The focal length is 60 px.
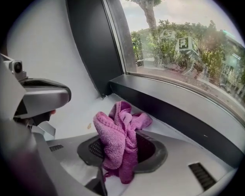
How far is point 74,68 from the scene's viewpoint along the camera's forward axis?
0.490 ft

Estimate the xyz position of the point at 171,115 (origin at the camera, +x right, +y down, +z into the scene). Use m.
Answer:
(0.082, 0.029, 0.079)

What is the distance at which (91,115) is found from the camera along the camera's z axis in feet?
0.56

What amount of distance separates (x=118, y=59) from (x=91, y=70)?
0.10 metres

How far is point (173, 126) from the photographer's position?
0.270 ft

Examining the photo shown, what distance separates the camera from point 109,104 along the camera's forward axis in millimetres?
187

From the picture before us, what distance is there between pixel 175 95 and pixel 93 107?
23.1 centimetres

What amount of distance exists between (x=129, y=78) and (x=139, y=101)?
88 mm

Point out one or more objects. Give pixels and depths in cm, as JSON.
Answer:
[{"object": "crumpled purple cloth", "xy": [115, 140], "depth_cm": 5.2}]

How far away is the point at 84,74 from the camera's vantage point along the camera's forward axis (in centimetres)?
17.5

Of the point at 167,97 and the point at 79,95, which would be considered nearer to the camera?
the point at 167,97

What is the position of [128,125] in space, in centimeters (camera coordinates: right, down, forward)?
(0.8, 4.1, 8.0)

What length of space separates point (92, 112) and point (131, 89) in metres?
0.14

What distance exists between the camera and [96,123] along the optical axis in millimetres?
60

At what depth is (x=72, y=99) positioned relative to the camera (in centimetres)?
18.0

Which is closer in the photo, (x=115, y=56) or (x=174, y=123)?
(x=174, y=123)

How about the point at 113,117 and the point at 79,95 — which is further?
the point at 79,95

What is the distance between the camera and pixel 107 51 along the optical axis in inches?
5.93
